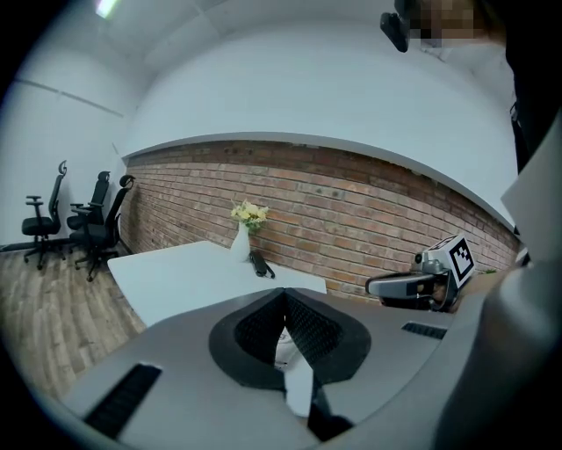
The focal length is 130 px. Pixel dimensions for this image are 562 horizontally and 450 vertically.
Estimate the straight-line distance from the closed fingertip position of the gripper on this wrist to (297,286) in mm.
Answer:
495

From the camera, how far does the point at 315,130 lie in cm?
51.8

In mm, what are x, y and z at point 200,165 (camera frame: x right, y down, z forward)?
(-604, -438, 847)

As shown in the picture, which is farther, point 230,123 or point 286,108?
point 230,123

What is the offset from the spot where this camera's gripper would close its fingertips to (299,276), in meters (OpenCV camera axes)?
(0.083, 0.212, 0.539)

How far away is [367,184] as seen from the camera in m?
0.60

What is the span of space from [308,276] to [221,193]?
0.73m

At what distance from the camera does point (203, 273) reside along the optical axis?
1.561 ft

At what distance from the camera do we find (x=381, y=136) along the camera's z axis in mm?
448

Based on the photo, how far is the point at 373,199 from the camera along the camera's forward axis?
600mm

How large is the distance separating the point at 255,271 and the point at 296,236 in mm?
277

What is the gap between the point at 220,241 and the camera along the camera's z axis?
0.82m

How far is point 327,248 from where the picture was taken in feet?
2.18

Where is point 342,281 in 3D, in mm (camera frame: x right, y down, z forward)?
(323, 308, 648)

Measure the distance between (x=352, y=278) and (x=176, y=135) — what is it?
1512 mm

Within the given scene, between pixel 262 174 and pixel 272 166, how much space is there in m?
0.07

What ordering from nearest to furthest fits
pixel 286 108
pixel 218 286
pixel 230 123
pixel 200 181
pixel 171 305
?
1. pixel 171 305
2. pixel 218 286
3. pixel 286 108
4. pixel 230 123
5. pixel 200 181

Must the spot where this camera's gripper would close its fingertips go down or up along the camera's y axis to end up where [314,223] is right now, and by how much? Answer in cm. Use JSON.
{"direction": "up", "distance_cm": 5.8}

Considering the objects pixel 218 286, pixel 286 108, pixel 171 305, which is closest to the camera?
pixel 171 305

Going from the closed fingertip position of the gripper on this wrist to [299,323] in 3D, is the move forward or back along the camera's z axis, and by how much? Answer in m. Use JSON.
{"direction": "back", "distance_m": 0.031}

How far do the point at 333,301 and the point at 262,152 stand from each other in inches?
32.55

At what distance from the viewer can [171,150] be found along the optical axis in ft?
3.07

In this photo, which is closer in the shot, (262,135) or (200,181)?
(262,135)

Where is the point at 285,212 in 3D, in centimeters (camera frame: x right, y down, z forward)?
(2.0, -6.7, 71.3)

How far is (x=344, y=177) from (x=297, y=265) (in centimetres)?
53.4

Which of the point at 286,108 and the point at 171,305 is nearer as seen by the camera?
the point at 171,305

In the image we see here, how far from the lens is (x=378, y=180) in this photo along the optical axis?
1.928ft
